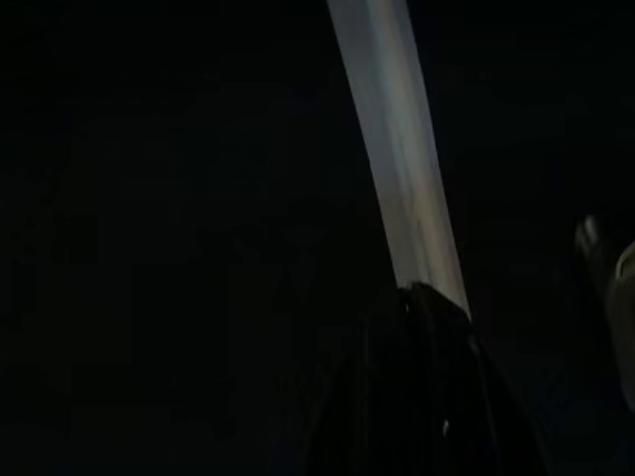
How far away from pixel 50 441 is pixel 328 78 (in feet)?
1.537

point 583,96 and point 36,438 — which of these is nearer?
point 583,96

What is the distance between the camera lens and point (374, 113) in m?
0.555

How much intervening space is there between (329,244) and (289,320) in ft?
0.268

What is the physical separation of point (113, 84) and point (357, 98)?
24.2cm

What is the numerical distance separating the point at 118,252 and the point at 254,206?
5.86 inches

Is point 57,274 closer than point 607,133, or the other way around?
point 607,133

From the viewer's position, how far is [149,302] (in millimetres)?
628

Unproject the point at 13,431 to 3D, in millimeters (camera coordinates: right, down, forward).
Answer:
(-319, 204, 684)

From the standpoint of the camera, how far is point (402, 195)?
55.3cm

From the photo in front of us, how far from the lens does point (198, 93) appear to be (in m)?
0.598

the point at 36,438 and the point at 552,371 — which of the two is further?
the point at 36,438

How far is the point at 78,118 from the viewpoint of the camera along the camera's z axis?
634 mm

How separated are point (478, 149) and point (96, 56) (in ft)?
1.239

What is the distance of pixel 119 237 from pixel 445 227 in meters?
0.317

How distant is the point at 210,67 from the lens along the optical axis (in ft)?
1.949

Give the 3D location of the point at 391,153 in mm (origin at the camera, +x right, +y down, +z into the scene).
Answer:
(66, -74, 553)

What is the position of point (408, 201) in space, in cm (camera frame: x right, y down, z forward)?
(8.1, -3.2, 55.2)

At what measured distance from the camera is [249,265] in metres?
0.596

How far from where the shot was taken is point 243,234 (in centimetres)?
59.6

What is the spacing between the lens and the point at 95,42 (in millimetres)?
626
